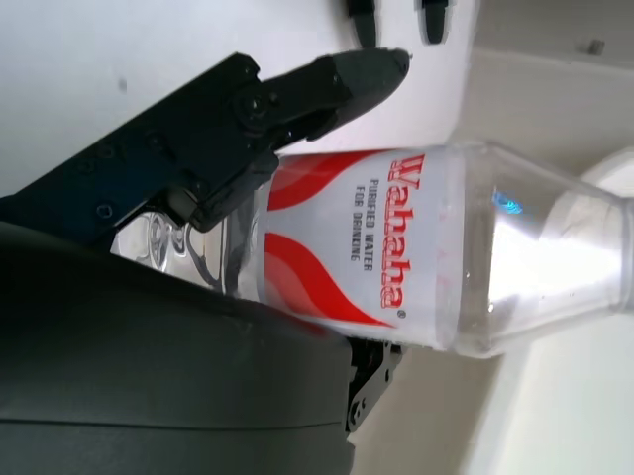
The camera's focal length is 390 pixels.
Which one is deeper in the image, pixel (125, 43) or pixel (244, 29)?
pixel (244, 29)
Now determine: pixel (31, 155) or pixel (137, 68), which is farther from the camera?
pixel (137, 68)
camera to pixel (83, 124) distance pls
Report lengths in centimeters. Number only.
17.7
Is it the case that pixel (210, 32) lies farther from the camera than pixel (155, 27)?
yes
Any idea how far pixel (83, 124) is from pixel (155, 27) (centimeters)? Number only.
5.9
